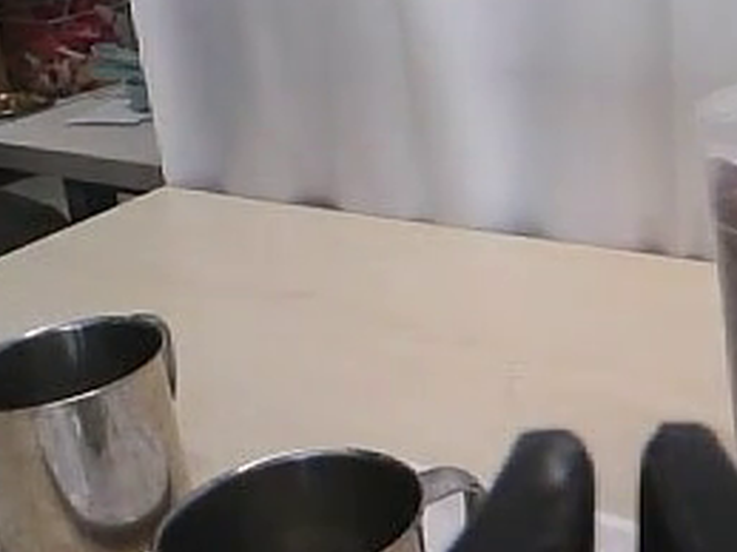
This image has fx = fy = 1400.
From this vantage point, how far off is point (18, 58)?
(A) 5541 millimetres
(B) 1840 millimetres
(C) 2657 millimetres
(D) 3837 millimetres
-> (C)
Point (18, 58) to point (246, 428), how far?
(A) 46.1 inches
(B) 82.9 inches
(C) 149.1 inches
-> (B)
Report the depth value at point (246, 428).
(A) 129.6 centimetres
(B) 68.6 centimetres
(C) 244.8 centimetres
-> (B)
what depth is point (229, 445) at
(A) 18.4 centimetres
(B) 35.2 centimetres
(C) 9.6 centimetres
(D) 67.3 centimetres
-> (D)
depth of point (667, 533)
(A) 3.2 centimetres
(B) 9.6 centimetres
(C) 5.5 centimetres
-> (B)
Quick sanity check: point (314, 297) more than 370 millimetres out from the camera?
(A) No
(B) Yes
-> (B)
